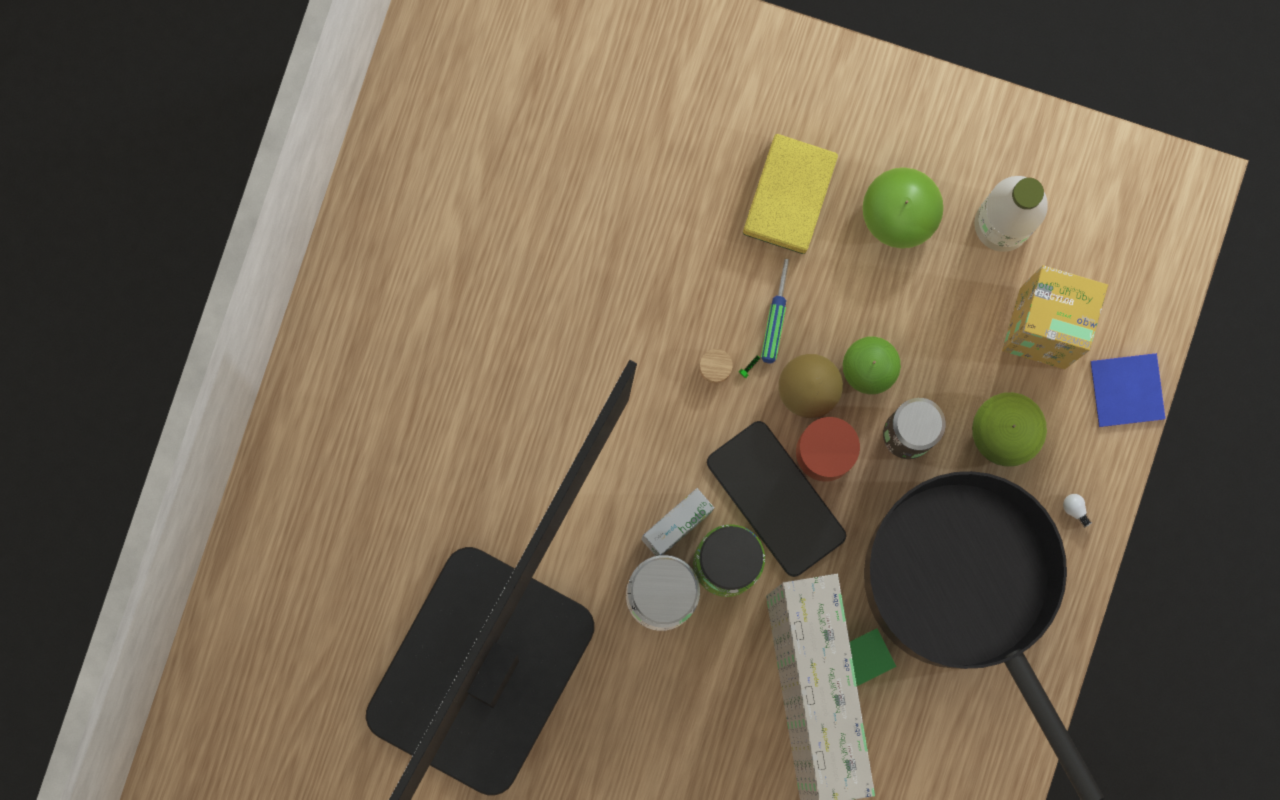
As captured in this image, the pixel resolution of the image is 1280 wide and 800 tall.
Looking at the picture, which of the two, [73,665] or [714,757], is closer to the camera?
[714,757]

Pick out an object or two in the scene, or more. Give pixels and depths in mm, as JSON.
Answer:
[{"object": "sponge", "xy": [790, 194], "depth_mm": 4236}, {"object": "box", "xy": [677, 523], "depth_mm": 4157}]

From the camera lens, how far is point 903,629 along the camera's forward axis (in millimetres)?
4230

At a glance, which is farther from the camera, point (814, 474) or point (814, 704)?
point (814, 474)

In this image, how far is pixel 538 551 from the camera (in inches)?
151.02

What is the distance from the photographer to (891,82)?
428.6 cm

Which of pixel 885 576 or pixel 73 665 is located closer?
pixel 885 576

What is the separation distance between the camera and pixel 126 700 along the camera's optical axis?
12.971ft

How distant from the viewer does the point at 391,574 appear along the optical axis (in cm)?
422.7

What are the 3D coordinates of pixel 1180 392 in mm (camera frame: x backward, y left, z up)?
(-5116, -677, 9)

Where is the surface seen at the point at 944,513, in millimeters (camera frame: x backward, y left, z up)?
(-4242, -316, -118)

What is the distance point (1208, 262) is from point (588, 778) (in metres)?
0.843

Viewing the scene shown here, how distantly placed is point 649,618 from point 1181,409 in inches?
48.02

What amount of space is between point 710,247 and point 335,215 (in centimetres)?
39.3

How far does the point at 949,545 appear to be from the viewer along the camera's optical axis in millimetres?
4239

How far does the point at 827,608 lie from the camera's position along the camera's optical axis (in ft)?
12.905

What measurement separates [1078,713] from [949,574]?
89.4cm

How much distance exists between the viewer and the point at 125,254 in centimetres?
510.1
